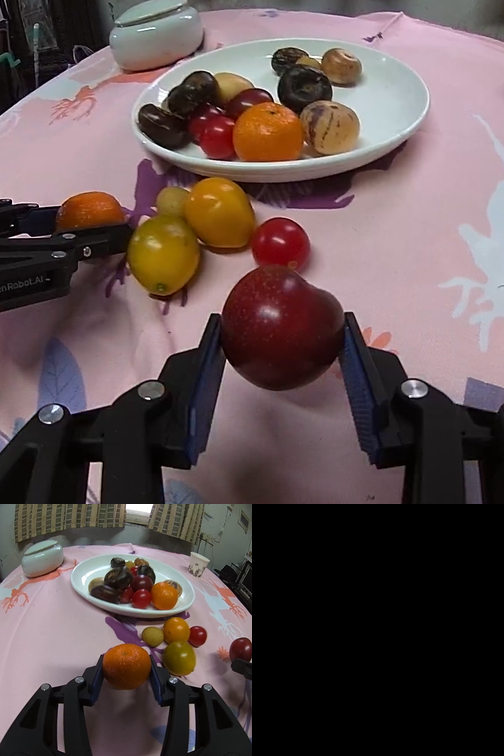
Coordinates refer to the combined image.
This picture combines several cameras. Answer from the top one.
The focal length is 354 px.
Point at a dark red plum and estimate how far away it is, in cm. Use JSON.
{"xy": [282, 336], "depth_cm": 9.7}
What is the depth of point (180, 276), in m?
0.172
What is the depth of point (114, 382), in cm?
15.2
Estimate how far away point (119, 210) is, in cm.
20.0
